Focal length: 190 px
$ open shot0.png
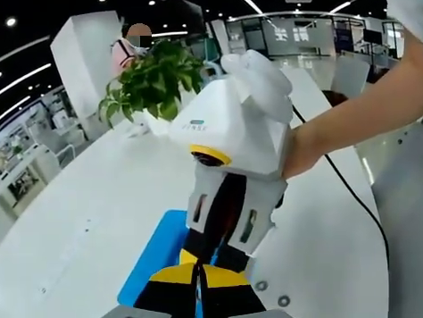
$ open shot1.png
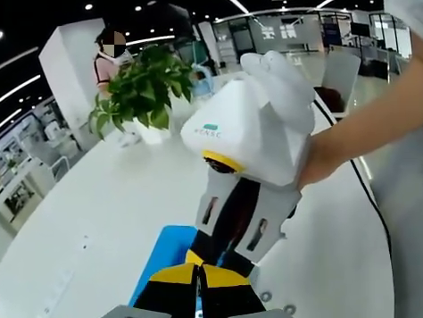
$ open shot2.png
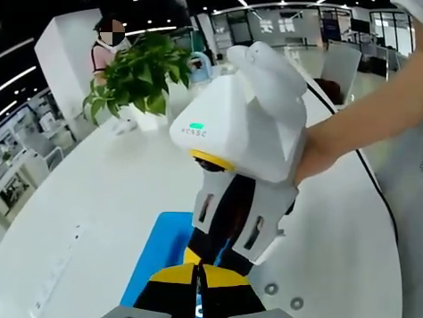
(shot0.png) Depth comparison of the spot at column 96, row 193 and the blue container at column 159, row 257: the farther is the spot at column 96, row 193.
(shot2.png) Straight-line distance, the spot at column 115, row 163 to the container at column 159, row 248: 401 millimeters.
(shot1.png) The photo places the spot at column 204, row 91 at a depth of 690 millimeters.
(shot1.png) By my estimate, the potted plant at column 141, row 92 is 492 millimeters from the camera.
